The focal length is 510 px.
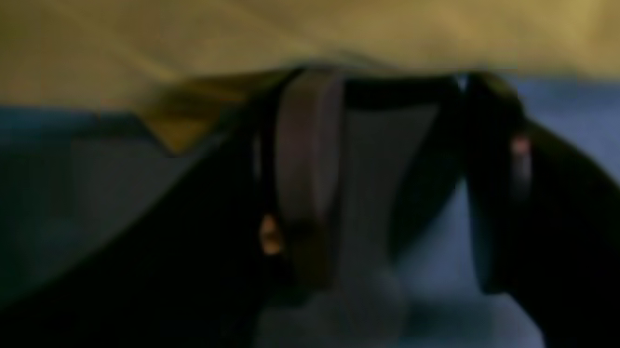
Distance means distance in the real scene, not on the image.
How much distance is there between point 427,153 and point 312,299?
42 millimetres

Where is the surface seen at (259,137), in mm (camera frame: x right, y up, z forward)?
(-8, 6, 88)

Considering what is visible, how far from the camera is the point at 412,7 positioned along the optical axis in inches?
4.09

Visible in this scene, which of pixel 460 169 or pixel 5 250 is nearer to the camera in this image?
pixel 460 169

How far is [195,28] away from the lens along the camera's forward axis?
11.4 centimetres

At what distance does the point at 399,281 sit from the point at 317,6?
0.06 meters

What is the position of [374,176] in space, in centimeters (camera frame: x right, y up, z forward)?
(1.4, 0.0, 10.8)

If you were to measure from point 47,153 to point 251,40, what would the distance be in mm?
50

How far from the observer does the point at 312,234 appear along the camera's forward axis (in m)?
0.09

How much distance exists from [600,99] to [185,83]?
8.9cm

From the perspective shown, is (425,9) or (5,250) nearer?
(425,9)

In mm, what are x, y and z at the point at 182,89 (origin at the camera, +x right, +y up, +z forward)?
(-27, 18, 116)

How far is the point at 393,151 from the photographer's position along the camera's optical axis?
0.10 m

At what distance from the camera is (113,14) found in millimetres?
117

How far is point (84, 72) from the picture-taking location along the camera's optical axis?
0.12m

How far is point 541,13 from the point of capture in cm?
9.8

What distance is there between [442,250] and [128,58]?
0.261ft

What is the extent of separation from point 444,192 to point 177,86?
0.203ft

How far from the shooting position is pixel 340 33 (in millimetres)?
108

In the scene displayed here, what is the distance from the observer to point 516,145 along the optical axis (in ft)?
0.25
